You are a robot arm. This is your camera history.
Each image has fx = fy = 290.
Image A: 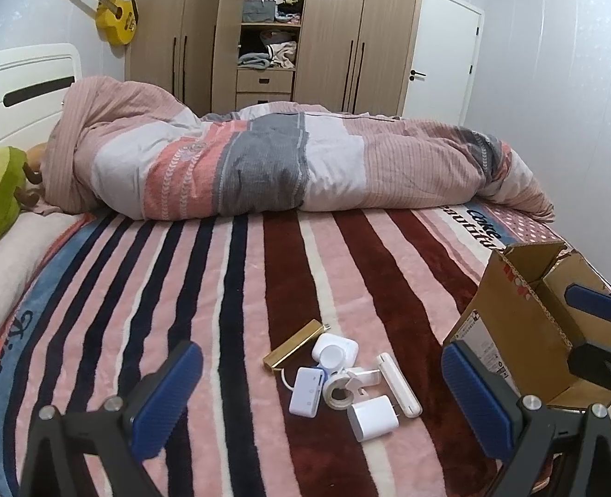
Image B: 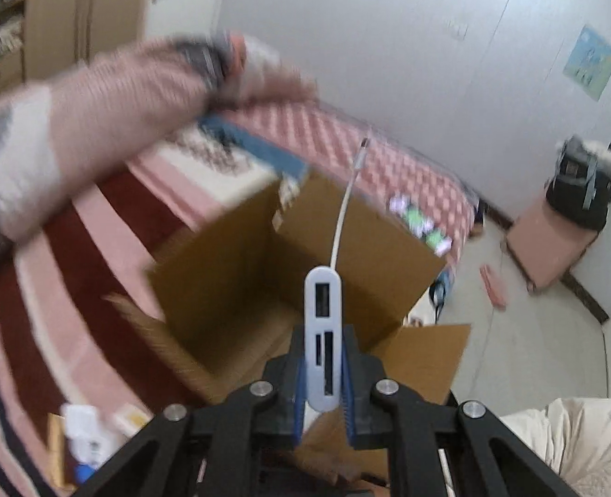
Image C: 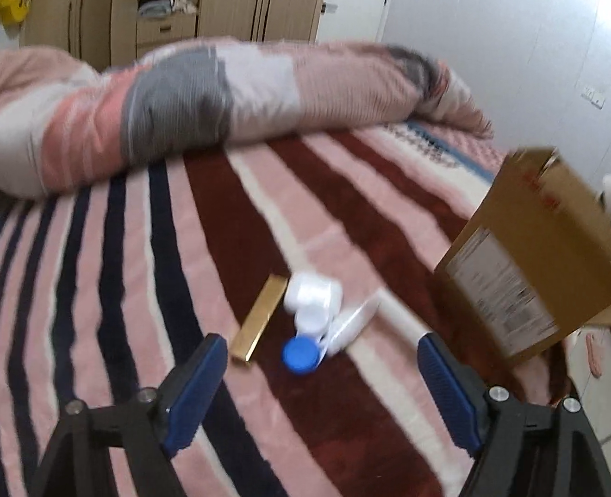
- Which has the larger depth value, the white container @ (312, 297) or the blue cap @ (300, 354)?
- The white container is the farther one.
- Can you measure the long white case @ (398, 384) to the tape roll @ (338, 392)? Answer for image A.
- approx 6.7 centimetres
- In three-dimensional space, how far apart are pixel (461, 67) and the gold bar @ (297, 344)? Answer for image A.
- Close to 317.5 centimetres.
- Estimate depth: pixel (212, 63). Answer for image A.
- 130.3 centimetres, roughly.
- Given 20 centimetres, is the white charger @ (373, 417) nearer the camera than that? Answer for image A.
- no
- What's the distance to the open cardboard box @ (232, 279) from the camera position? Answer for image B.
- Somewhere near 26.2 centimetres.
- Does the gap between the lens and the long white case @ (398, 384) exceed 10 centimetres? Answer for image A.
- yes
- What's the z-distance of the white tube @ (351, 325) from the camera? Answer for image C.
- Maybe 24.2 centimetres.
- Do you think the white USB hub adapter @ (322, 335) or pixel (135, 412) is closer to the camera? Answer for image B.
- The white USB hub adapter @ (322, 335), I think.
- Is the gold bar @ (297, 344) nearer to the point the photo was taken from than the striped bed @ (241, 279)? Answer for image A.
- yes
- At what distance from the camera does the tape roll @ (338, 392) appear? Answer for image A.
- It's about 27.7 centimetres away.
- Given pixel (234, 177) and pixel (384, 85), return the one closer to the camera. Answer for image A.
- Pixel (234, 177) is nearer.
